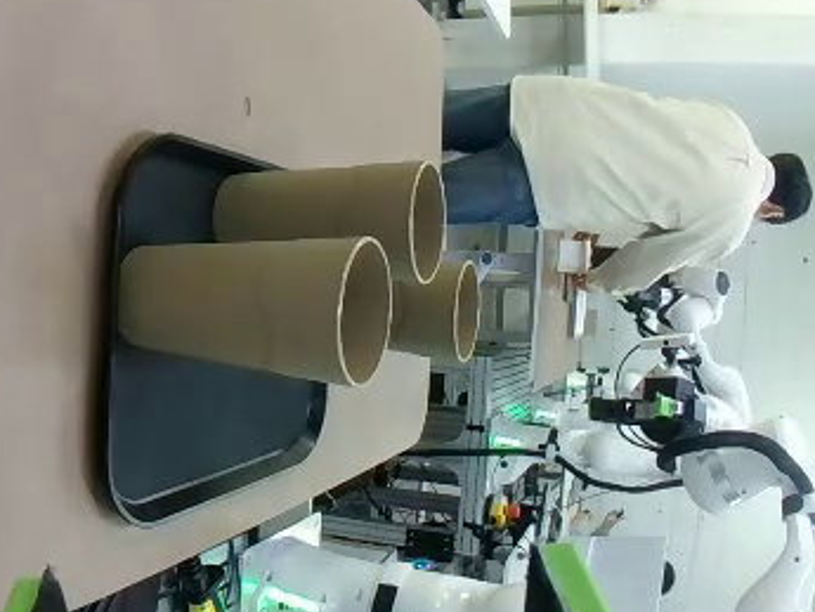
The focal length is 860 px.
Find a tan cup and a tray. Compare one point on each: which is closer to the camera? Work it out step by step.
Tan cup: at (298, 308), depth ≈ 45.8 cm
Tray: at (194, 431), depth ≈ 62.5 cm
Compare the depths: 45.8 < 62.5
Closer: tan cup
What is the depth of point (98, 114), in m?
0.505
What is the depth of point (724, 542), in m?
4.655
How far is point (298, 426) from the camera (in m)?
0.792
